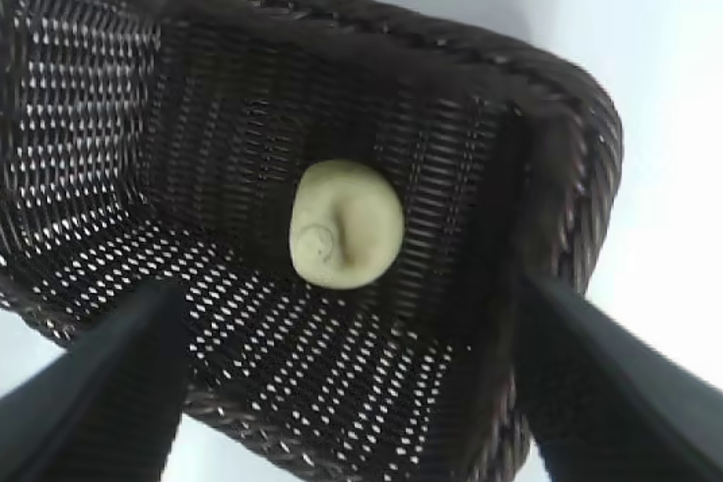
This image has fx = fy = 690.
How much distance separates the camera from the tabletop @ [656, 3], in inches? 11.4
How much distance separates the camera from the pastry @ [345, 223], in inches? 13.3
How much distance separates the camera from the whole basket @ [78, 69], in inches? 13.9
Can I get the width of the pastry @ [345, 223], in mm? 57
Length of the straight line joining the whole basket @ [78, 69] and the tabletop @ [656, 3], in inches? 10.7
